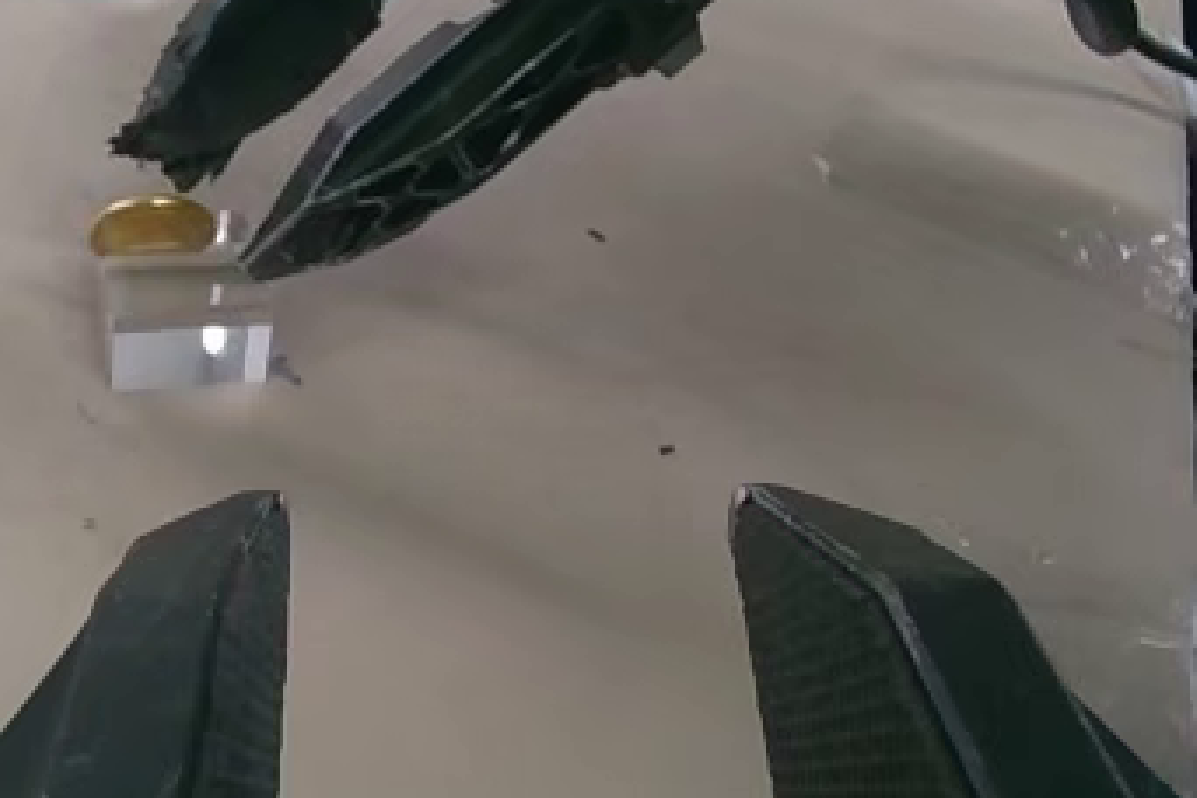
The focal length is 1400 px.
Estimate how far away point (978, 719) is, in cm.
6.7
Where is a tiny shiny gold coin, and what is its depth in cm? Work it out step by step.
Location: (131, 225)
Edges: (92, 225), (215, 225)
Size in the image = 215 - 92 = 123 px
Real size ≈ 2.2 cm
Distance = focal length * real size / size in the image = 1400 * 2.2 / 123 = 25.0 cm
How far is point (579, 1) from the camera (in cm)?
20.9
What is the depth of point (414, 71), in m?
0.213
